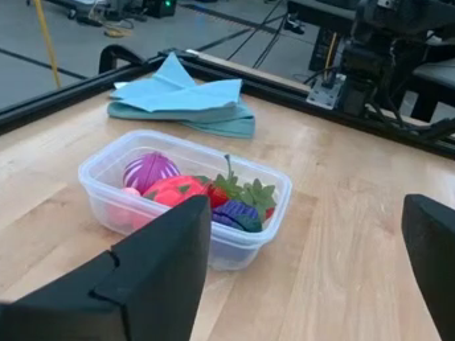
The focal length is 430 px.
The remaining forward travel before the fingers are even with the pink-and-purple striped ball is 0.274 m.
